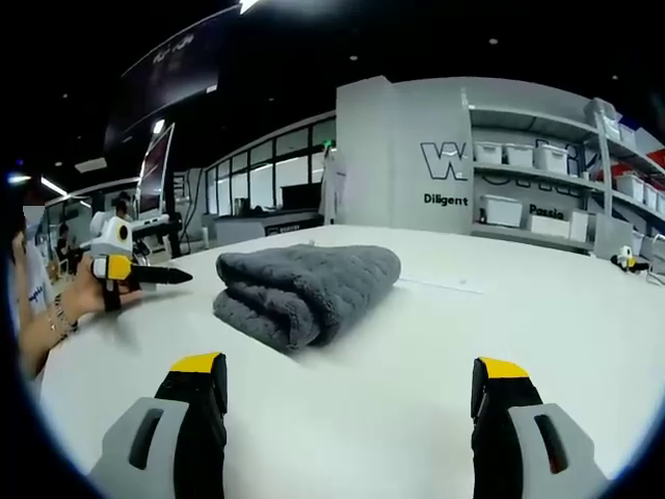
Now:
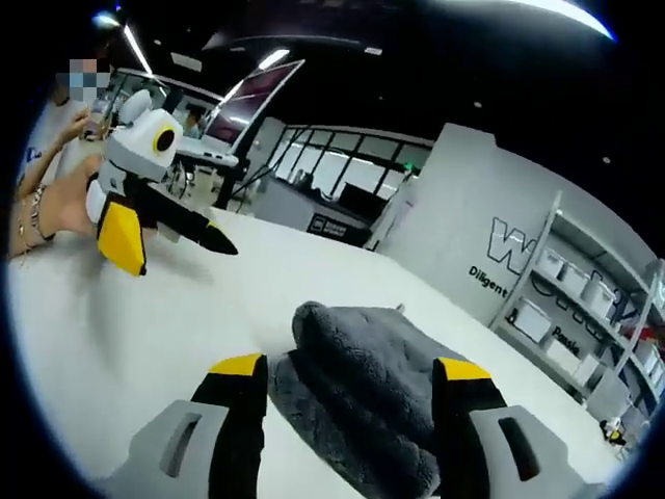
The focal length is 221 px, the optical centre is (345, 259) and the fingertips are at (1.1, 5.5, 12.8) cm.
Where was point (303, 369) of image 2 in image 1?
[232, 291]
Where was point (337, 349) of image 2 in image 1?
[239, 268]
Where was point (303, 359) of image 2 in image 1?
[230, 285]
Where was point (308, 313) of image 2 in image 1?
[219, 260]
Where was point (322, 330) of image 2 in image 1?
[230, 264]
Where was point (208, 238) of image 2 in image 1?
[173, 277]
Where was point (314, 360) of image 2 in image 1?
[235, 281]
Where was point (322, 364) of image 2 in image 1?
[241, 280]
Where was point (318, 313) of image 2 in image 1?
[226, 258]
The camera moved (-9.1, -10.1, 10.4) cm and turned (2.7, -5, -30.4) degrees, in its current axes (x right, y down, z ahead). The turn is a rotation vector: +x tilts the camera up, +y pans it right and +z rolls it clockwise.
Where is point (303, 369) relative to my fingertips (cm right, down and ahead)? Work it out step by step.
In image 1: (232, 291)
Lens distortion: too large to triangulate
Depth by eye ≈ 15.0 cm
Right of the camera ≈ -3.1 cm
Down from the camera ≈ 8.3 cm
Offset = (right, down, depth) - fingertips = (-3.1, 8.3, 15.0) - (1.1, 5.5, 12.8) = (-4.2, 2.8, 2.2) cm
Would closing now pinch that exact spot? no
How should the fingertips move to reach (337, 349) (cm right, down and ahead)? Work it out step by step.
In image 1: (239, 268)
Lens distortion: too large to triangulate
Depth by eye ≈ 14.3 cm
Right of the camera ≈ -0.5 cm
Down from the camera ≈ 6.2 cm
Offset = (right, down, depth) - fingertips = (-0.5, 6.2, 14.3) - (1.1, 5.5, 12.8) = (-1.6, 0.7, 1.5) cm
Would closing now pinch that exact spot? no
